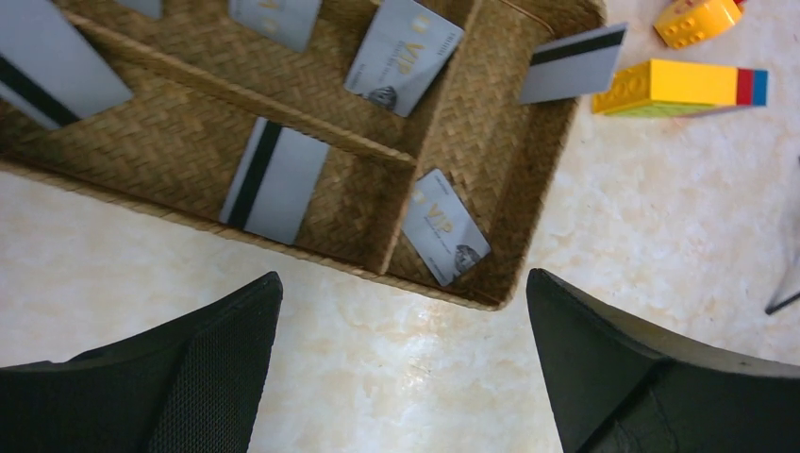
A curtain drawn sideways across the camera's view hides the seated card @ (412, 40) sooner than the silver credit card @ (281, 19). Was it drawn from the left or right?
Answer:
Right.
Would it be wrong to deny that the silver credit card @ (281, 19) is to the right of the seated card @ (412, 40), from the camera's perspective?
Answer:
No.
